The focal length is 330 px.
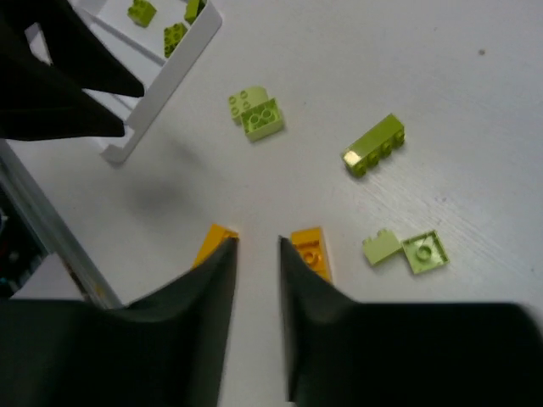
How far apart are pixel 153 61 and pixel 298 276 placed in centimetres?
51.2

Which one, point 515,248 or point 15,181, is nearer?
point 515,248

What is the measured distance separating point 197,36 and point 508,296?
470 mm

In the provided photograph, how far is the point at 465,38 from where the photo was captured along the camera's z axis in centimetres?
34.3

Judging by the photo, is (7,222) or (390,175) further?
(7,222)

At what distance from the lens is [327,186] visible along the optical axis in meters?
0.364

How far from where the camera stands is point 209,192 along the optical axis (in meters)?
0.418

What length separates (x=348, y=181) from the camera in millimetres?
356

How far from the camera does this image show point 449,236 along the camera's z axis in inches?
12.17

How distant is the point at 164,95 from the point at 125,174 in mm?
126

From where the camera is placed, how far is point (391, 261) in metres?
0.323

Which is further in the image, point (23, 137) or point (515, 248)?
point (515, 248)

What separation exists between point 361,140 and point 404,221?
91 millimetres

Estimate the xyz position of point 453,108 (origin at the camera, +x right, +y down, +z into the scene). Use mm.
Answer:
(184, -102, 333)

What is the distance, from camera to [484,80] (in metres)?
0.327

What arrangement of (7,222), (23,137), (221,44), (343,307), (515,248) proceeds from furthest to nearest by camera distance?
1. (7,222)
2. (221,44)
3. (515,248)
4. (23,137)
5. (343,307)

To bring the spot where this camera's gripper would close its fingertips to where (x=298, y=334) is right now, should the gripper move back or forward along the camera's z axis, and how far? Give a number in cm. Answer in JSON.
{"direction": "back", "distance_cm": 9.0}

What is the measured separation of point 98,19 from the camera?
568 mm

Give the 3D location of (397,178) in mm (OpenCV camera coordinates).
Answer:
(128, -31, 338)

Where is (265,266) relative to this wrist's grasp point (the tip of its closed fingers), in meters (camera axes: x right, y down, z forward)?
(-0.001, 0.048, 0.221)

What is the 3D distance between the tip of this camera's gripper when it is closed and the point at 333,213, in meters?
0.218

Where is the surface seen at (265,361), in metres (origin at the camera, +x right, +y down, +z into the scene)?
(-0.006, 0.161, 0.347)

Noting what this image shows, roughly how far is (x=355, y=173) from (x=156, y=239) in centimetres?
26.5

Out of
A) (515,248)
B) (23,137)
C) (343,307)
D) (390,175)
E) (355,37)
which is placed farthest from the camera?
(355,37)

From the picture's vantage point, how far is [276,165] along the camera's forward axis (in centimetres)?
39.2

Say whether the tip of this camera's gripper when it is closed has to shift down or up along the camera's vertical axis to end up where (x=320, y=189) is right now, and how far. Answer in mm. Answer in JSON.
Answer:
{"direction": "up", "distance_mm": 37}

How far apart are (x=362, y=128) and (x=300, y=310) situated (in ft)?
1.063
